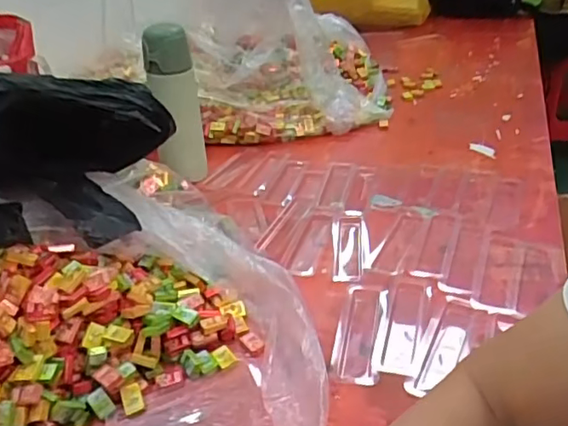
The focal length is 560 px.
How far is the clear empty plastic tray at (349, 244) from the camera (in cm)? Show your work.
Edge pixels: (348, 215), (347, 282)
Physical size ~ 8.4 cm
Size in the image = sqrt((348 - 347)**2 + (282 - 215)**2) = 67 px
Distance = focal length * physical size / size in the image = 560 * 8.4 / 67 = 70.2 cm
